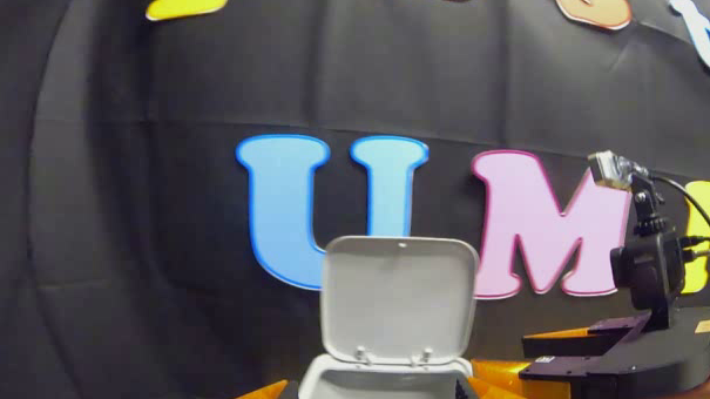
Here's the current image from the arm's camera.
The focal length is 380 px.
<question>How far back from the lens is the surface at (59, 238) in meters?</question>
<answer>0.585 m.</answer>
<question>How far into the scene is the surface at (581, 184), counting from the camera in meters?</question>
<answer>0.614 m.</answer>
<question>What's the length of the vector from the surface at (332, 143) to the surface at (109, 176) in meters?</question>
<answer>0.465 m.</answer>
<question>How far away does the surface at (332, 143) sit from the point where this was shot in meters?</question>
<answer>0.649 m.</answer>
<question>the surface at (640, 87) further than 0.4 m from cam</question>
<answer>Yes.</answer>
